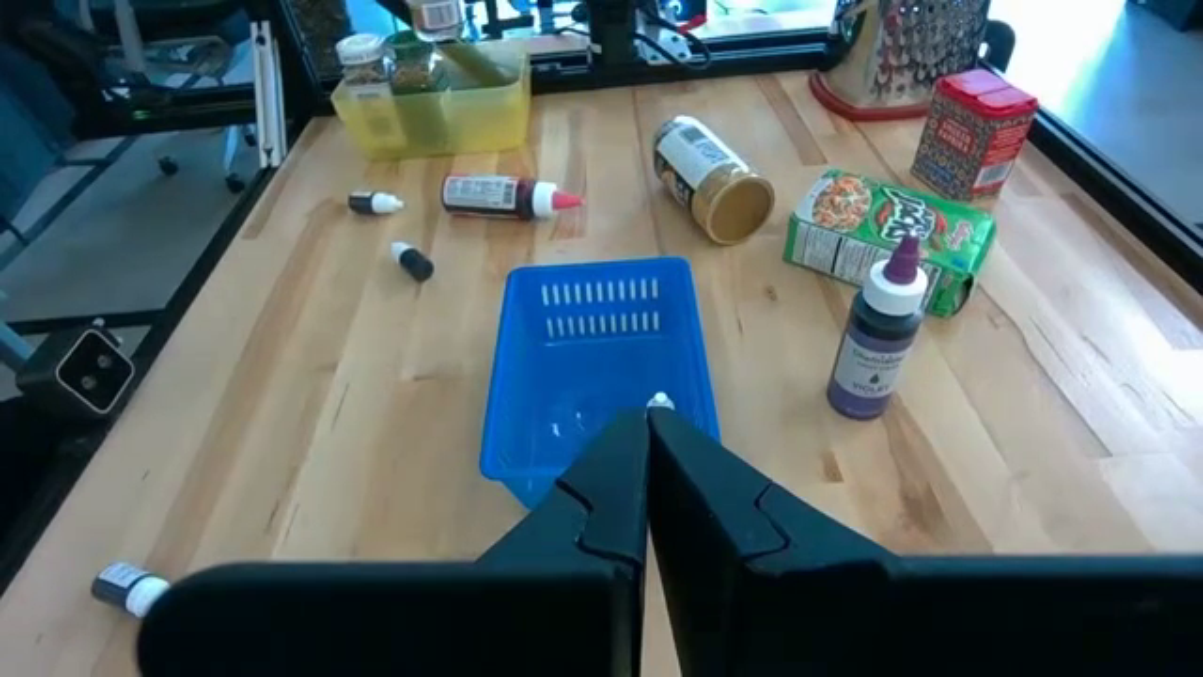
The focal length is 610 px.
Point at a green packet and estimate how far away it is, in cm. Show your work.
Pixel: (858, 213)
Opposite edges: (798, 205), (977, 270)
Span in the image = sqrt((977 - 798)**2 + (270 - 205)**2) = 190 px
True span ~ 12.1 cm
Depth = focal length * true span / span in the image = 610 * 12.1 / 190 = 38.8 cm
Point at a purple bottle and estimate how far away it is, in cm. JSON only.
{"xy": [888, 307], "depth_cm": 29.7}
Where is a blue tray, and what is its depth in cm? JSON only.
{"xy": [598, 331], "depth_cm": 41.0}
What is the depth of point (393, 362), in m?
0.418
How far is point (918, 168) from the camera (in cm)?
52.2
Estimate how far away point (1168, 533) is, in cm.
29.3
